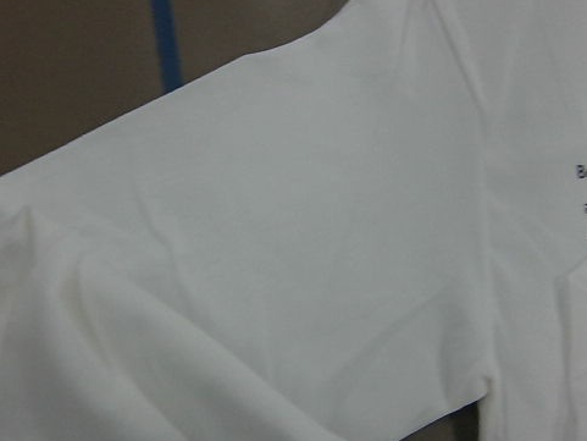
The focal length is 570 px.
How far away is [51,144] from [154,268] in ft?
0.238

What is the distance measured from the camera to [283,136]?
0.295 m

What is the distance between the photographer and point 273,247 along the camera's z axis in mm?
278

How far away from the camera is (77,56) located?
0.888ft

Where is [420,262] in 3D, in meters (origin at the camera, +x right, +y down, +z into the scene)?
(0.068, 0.022, 0.303)

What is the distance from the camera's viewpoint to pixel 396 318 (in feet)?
0.952

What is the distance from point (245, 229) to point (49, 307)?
9.4cm

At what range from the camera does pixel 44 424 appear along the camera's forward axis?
0.226 meters

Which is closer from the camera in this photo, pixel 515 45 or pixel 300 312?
pixel 300 312

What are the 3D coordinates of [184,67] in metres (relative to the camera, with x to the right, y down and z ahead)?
(-0.055, -0.077, 0.287)

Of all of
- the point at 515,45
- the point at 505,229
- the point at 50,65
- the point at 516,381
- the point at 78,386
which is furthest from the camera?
the point at 515,45

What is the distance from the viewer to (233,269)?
0.269 metres

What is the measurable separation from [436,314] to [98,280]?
0.169m

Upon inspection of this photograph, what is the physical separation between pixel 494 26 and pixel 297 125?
0.533 ft

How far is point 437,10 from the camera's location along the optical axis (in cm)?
35.1

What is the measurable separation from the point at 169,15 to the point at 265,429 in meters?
0.207

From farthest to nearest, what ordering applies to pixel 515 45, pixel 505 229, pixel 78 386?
pixel 515 45 > pixel 505 229 > pixel 78 386

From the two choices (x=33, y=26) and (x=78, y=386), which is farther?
(x=33, y=26)

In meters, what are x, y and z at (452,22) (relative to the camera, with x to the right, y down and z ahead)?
(0.099, -0.123, 0.353)

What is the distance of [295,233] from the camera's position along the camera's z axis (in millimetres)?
284

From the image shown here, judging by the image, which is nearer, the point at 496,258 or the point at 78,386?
the point at 78,386

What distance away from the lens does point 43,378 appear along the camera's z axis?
0.225 m

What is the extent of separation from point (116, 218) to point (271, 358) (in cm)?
9.6
